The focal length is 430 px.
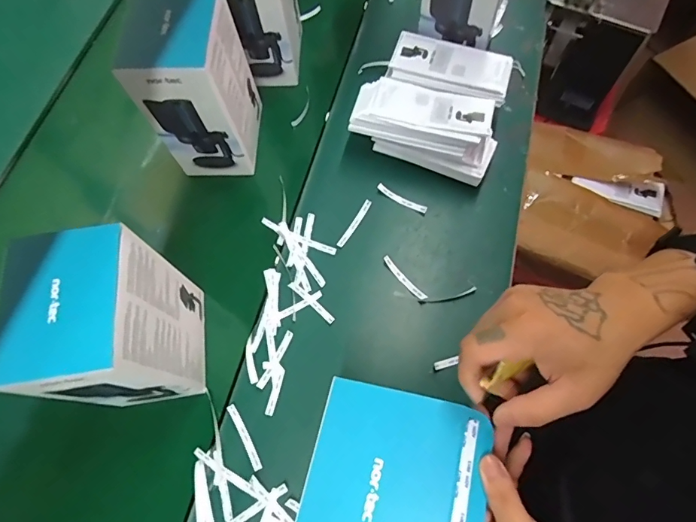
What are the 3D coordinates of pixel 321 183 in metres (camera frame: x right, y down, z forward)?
(-0.042, -0.124, 0.698)

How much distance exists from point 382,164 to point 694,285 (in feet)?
1.651

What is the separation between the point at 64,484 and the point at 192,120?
0.615 metres

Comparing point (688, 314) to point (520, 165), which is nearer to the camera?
point (688, 314)

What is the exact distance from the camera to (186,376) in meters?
0.547

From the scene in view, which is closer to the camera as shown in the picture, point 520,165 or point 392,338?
point 392,338

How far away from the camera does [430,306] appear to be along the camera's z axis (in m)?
0.627

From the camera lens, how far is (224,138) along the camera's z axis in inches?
25.37

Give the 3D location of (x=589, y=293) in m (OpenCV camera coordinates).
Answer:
(0.171, 0.023, 0.300)

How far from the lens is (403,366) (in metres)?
0.601

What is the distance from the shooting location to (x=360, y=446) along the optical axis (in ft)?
1.107

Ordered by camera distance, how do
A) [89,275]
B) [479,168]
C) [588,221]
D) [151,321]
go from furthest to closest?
[588,221], [479,168], [151,321], [89,275]

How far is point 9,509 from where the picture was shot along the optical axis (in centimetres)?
67.1

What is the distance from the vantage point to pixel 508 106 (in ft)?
2.496

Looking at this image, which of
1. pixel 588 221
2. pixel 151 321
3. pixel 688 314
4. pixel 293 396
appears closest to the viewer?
pixel 688 314

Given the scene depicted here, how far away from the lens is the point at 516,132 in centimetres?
72.2

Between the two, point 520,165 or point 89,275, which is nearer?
point 89,275

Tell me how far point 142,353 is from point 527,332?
36.8 cm

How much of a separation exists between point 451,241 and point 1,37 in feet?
3.372

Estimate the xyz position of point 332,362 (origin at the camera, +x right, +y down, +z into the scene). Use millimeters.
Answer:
(-22, 142, 609)

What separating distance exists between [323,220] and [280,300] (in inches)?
5.70

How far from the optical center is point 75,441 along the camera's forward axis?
0.740 m

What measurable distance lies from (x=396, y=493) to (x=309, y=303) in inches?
13.73
